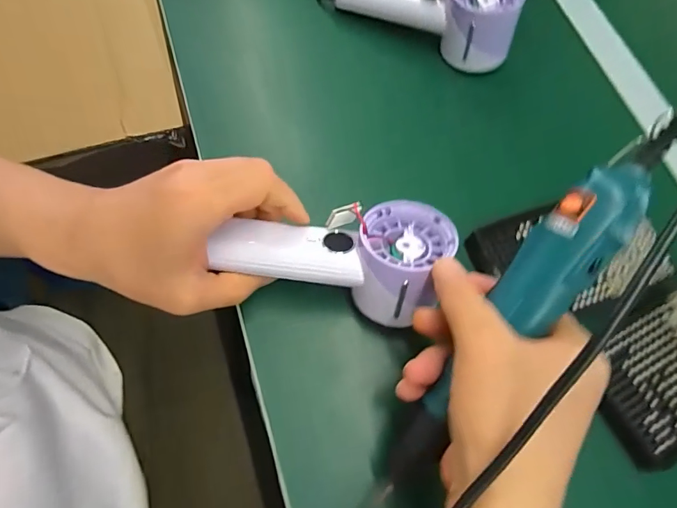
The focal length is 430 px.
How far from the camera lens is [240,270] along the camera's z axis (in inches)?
11.37

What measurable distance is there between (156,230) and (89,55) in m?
0.381

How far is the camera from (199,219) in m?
0.248

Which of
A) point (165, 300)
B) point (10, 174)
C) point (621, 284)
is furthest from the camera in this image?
point (621, 284)

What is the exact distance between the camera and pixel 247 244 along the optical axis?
0.940ft

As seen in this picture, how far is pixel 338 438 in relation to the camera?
303 mm

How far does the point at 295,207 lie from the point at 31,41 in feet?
1.373

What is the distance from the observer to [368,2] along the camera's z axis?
423 mm

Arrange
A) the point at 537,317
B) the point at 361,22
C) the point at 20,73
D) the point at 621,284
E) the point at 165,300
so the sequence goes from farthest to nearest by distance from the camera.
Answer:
the point at 20,73 > the point at 361,22 > the point at 621,284 > the point at 165,300 > the point at 537,317

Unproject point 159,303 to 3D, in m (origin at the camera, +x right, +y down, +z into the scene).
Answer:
(-0.111, 0.031, 0.266)

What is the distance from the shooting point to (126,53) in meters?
0.514

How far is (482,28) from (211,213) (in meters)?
0.291

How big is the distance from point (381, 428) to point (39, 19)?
0.539m

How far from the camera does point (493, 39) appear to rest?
0.390 m

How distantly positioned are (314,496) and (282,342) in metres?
0.108

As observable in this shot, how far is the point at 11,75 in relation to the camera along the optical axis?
502 millimetres

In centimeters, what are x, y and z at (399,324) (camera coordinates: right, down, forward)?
(4.2, 4.9, 29.3)

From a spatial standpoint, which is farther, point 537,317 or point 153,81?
point 153,81

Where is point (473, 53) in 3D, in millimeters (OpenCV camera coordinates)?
(122, -181, 400)

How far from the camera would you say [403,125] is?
0.478m

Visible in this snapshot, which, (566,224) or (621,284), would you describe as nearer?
(566,224)

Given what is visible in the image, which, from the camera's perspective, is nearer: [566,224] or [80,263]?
[566,224]

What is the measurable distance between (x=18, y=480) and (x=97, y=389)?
0.103 meters
